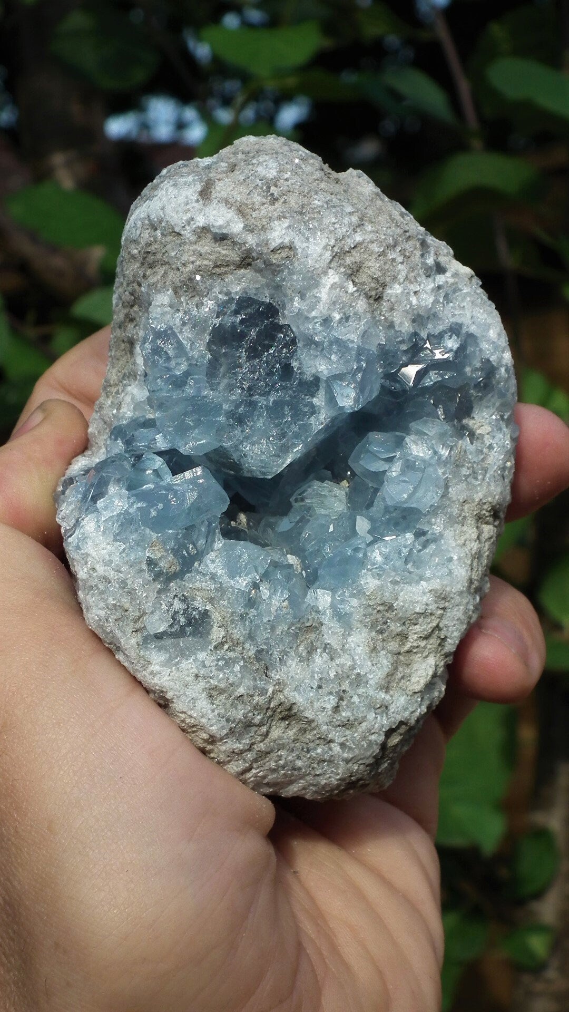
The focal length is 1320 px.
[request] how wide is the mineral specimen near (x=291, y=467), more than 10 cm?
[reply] no
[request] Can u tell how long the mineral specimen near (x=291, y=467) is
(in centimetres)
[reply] It's 10.0 cm long.
